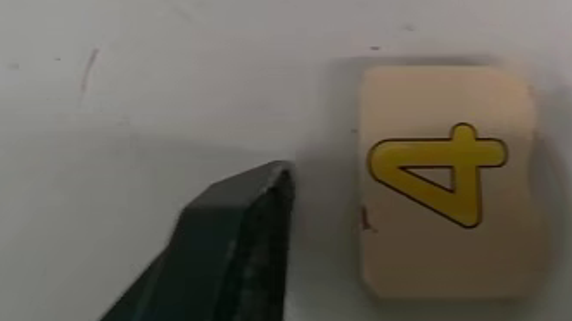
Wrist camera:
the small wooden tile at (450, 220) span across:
0.025 m.
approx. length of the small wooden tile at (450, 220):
0.036 m.
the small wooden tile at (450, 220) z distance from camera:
0.101 m.
